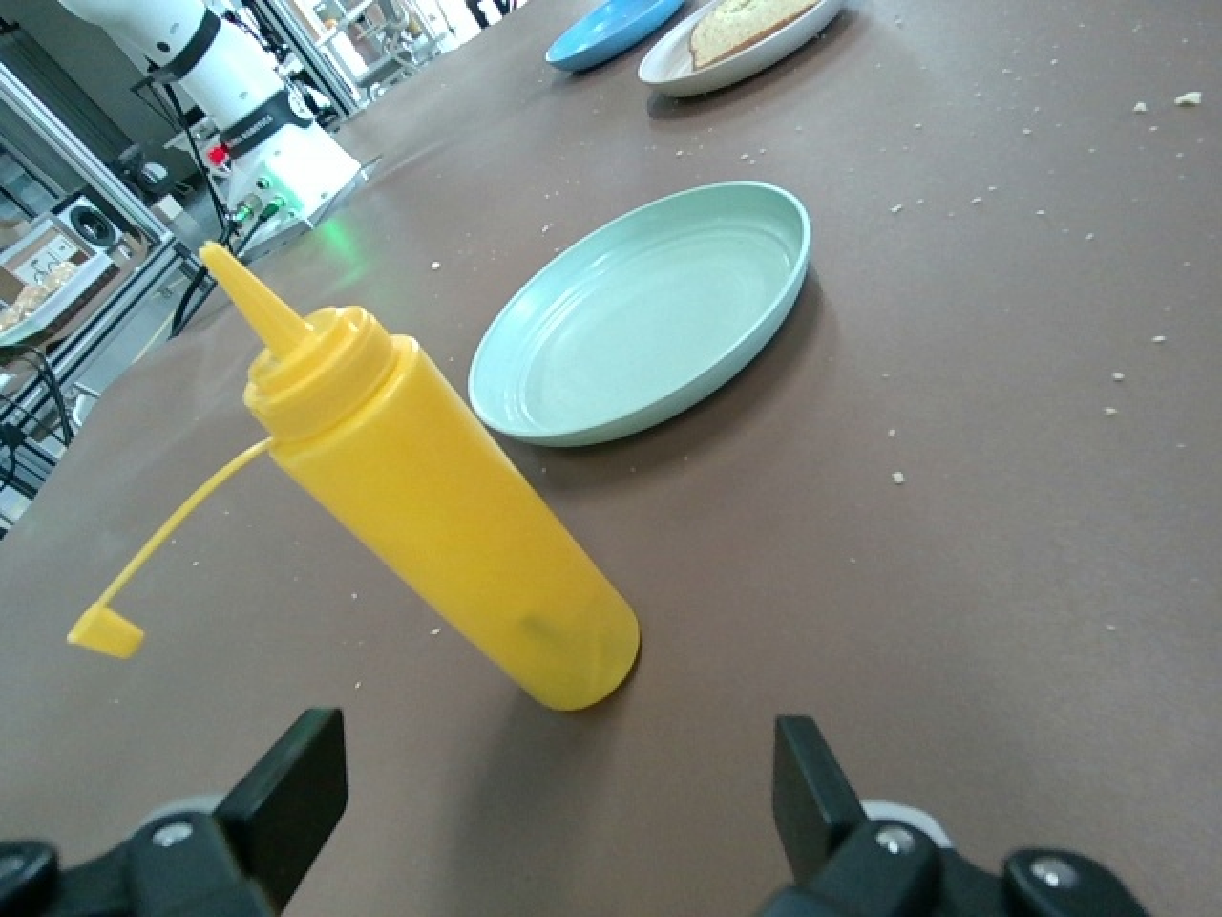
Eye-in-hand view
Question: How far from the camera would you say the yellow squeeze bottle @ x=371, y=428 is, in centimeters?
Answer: 17.6 cm

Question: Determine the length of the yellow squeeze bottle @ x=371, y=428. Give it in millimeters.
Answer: 175 mm

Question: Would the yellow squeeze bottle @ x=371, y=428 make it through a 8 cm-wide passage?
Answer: Yes

